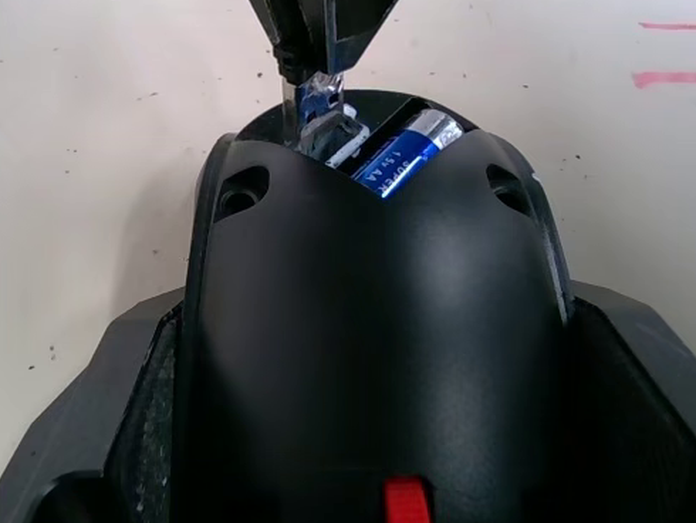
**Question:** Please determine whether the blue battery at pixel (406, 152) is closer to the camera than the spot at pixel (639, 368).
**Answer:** No.

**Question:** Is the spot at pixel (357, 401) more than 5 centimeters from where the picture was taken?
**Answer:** Yes.

